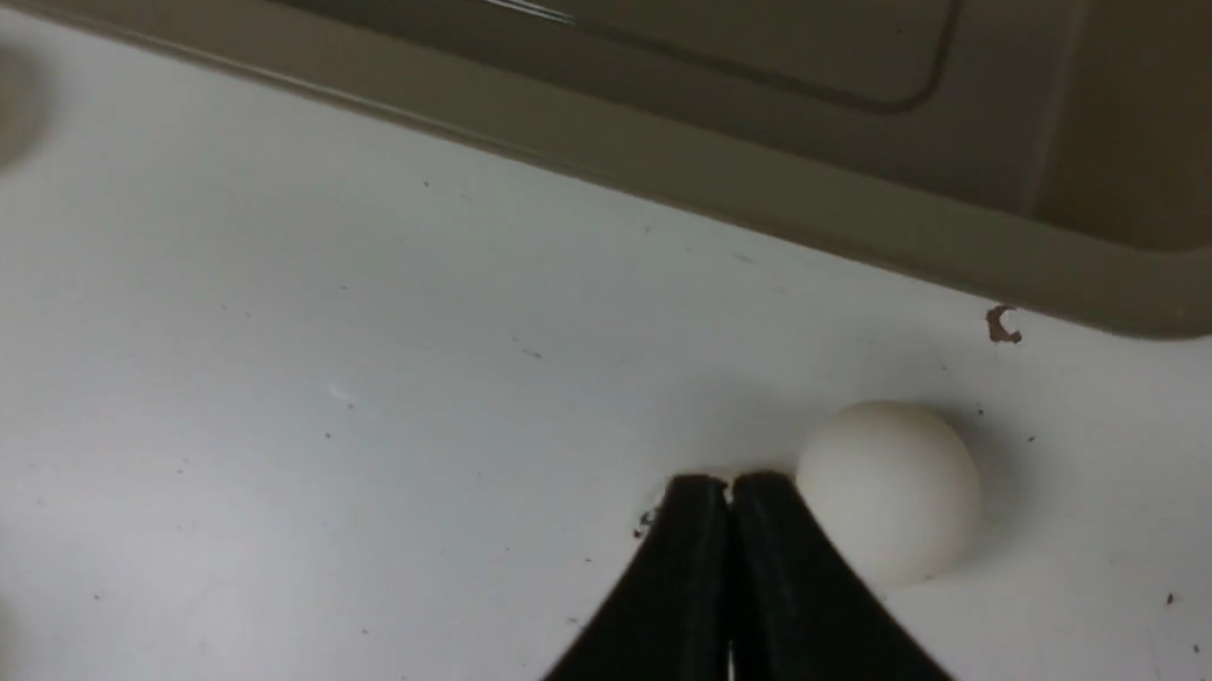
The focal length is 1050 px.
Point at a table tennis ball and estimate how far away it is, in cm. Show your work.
Position in the image: (888, 475)
Edge pixels: (842, 411), (946, 567)
Span in pixels = sqrt((946 - 842)**2 + (567 - 411)**2) = 187 px
True span ~ 4.0 cm
Depth = focal length * true span / span in pixels = 1050 * 4.0 / 187 = 22.5 cm
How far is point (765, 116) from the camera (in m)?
0.28
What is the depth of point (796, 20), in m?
0.29
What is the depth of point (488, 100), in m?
0.19
